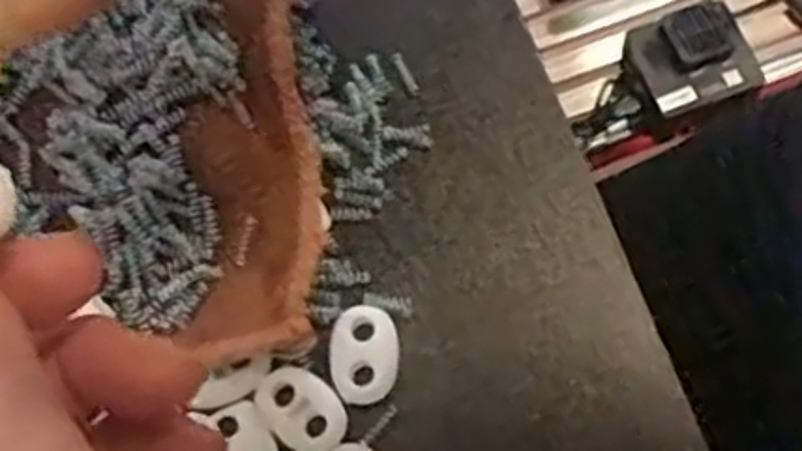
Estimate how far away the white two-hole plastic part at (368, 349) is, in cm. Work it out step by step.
Edges: (363, 304), (363, 406)
Actual size ≈ 2.3 cm
Size in pixels = 406 - 304 = 102 px
Focal length ≈ 1060 px
Distance from the camera = focal length * actual size / size in pixels = 1060 * 2.3 / 102 = 23.9 cm
